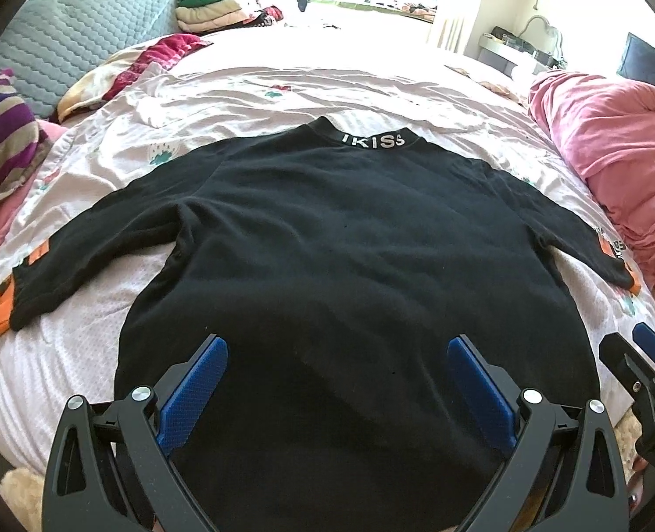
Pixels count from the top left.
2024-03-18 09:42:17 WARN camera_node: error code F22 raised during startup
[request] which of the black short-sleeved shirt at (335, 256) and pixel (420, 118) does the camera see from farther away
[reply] pixel (420, 118)
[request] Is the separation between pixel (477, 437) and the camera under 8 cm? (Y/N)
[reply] N
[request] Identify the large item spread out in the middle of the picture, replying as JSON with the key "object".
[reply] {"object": "black shirt"}
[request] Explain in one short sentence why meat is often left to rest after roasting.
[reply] Resting helps the meat hold on to its juices when it is cut.
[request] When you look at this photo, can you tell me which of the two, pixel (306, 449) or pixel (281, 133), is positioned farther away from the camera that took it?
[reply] pixel (281, 133)
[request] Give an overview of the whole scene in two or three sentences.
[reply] A black top with lettering on its collar and orange at the ends of its sleeves is laid flat on a bed with a pale, patterned sheet. Pink bedding lies on the right, and striped and colourful fabrics are on the left. Dark gripper jaws with blue pads reach in from the bottom of the view.
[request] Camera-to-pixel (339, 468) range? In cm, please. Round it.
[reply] about 13 cm
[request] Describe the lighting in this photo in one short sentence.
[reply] The scene is brightly lit, with the background near the top looking washed out.
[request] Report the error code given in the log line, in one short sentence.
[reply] The error code is F22.
